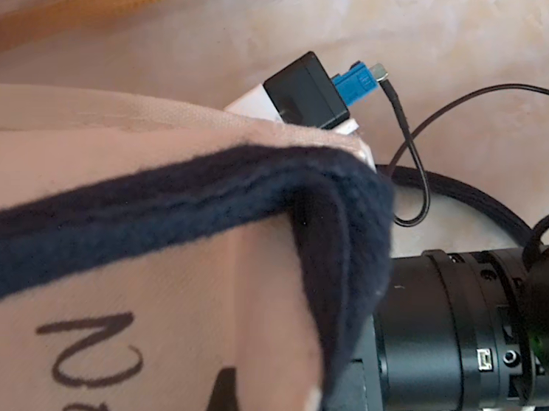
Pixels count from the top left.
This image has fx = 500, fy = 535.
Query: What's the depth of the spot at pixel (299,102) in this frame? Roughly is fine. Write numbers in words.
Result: Twenty-one centimetres
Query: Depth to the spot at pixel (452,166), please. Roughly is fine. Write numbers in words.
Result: Thirty-five centimetres
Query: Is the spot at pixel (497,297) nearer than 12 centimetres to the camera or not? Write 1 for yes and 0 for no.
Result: 0
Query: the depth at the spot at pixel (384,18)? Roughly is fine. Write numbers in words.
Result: Thirty-five centimetres
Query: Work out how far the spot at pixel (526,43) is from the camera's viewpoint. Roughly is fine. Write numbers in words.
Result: Thirty-seven centimetres
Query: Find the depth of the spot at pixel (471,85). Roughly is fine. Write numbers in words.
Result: Thirty-six centimetres
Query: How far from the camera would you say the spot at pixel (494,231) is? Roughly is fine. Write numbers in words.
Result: Thirty-five centimetres
